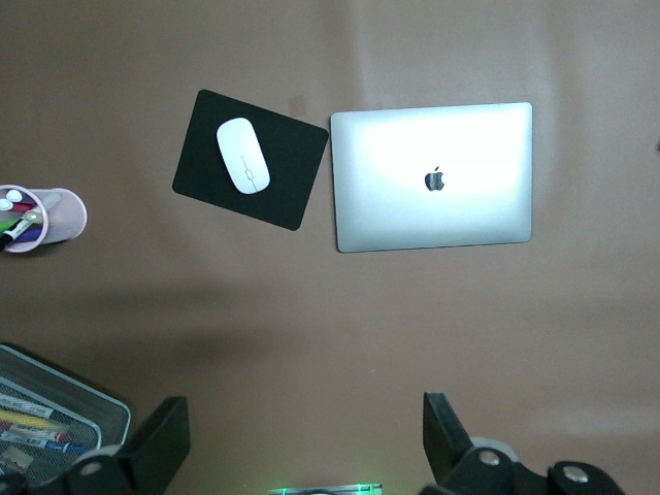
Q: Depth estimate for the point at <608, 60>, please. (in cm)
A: 58.9
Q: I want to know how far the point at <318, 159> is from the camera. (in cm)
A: 61.1
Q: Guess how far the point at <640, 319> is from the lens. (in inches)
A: 25.4
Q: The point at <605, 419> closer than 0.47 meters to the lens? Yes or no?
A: no
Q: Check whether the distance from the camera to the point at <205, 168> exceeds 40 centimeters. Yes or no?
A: yes
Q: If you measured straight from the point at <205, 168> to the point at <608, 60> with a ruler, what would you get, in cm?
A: 62.6
